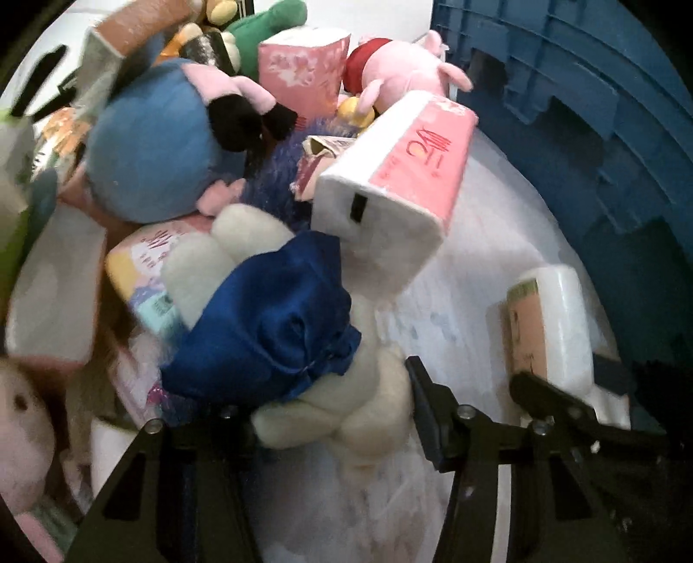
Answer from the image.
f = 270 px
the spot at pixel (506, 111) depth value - 179 mm.
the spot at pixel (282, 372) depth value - 62 mm.
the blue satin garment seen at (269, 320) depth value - 60 mm.
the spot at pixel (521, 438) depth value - 60 mm.
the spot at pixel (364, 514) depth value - 99 mm.
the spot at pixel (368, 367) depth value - 83 mm.
